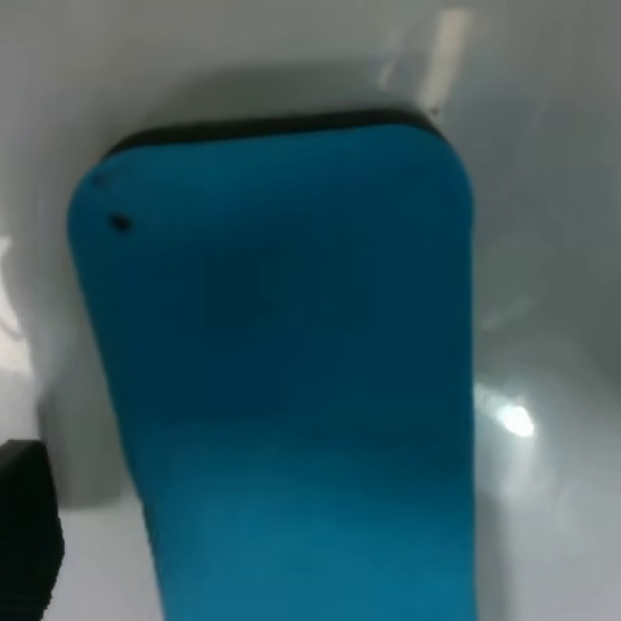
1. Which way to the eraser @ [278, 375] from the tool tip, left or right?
left
